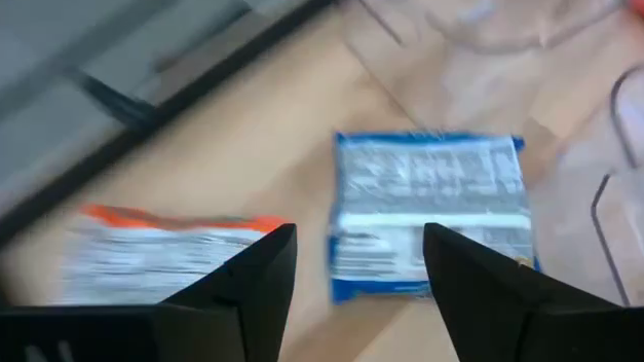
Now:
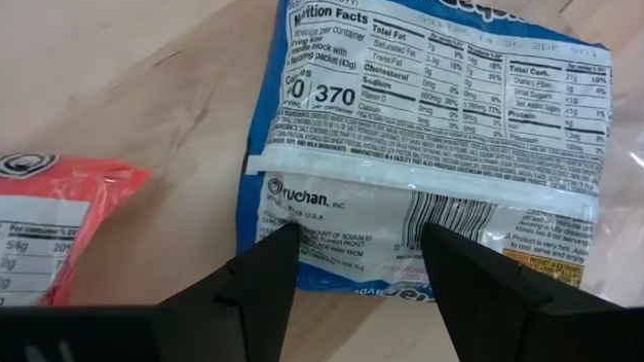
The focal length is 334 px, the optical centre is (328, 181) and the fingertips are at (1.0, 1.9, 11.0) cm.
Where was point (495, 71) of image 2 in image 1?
[449, 161]
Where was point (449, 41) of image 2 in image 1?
[420, 153]
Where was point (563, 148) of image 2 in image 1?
[495, 192]
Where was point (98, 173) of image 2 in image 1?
[269, 221]
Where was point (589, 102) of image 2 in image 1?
[505, 166]
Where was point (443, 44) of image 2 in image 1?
[417, 155]
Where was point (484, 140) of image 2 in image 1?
[448, 196]
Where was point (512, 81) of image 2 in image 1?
[459, 165]
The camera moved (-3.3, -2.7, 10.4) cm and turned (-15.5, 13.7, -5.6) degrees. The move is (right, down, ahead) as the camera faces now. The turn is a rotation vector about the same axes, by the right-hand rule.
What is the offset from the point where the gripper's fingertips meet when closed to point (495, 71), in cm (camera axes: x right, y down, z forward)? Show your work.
Same point in image 1: (449, 161)
Lens distortion: small
Corrected for the turn = (449, 161) rotated by (15.5, -13.7, 5.6) degrees = (373, 78)
Disparity in x = 373 − 495 = -122 px
Pixels from centre = 373 − 328 = 45 px
Depth = (focal length × move right − pixels from centre × move ahead) ÷ disparity = (334 × (-3.3) − 45 × 10.4) ÷ (-122) = (-1102.2 − 468) ÷ (-122) = -1570.2 ÷ (-122) = 12.9 cm
Right of the camera = (x − centre x) × depth ÷ focal length = (495 − 328) × 12.9 ÷ 334 = 6.5 cm
Down from the camera = (y − centre y) × depth ÷ focal length = (71 − 181) × 12.9 ÷ 334 = -4.2 cm
Offset = (right, down, depth) − fingertips = (6.5, -4.2, 12.9) − (1.0, 1.9, 11.0) = (5.5, -6.1, 1.9) cm
Between the fingers? no
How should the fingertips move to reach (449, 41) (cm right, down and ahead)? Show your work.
Same point in image 1: (420, 153)
Lens distortion: small
Corrected for the turn = (420, 153) rotated by (15.5, -13.7, 5.6) degrees = (347, 66)
Disparity in x = 347 − 449 = -102 px
Pixels from centre = 347 − 328 = 19 px
Depth = (focal length × move right − pixels from centre × move ahead) ÷ disparity = (334 × (-3.3) − 19 × 10.4) ÷ (-102) = (-1102.2 − 197.6) ÷ (-102) = -1299.8 ÷ (-102) = 12.7 cm
Right of the camera = (x − centre x) × depth ÷ focal length = (449 − 328) × 12.7 ÷ 334 = 4.6 cm
Down from the camera = (y − centre y) × depth ÷ focal length = (41 − 181) × 12.7 ÷ 334 = -5.3 cm
Offset = (right, down, depth) − fingertips = (4.6, -5.3, 12.7) − (1.0, 1.9, 11.0) = (3.6, -7.2, 1.7) cm
Between the fingers? no
